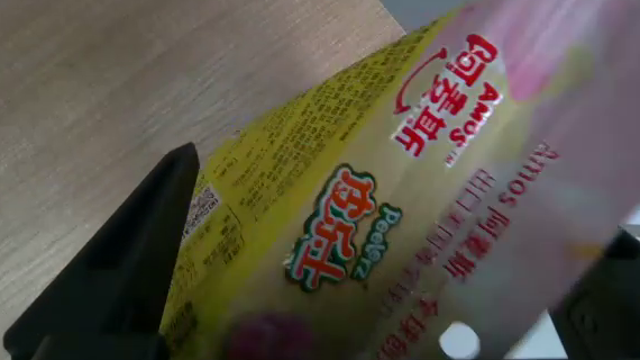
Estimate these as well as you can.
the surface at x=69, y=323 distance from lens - 6 cm
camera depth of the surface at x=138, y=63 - 25 cm
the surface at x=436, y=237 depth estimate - 8 cm
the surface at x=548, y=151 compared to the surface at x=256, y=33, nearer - The surface at x=548, y=151
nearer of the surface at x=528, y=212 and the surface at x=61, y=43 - The surface at x=528, y=212
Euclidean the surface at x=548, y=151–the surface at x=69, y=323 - 10 cm
